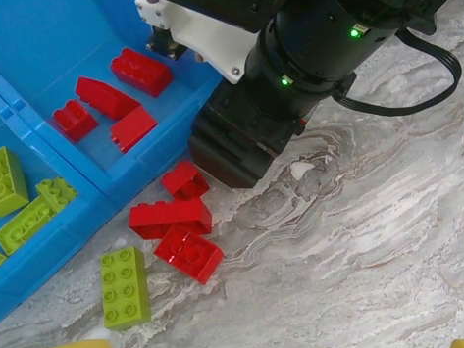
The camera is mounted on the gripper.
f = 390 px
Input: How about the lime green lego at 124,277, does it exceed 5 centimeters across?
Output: No
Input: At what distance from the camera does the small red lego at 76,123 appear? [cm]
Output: 39.8 centimeters
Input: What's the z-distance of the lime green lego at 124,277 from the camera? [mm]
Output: 315 millimeters
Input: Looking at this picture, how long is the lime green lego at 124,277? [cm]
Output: 6.5 centimeters
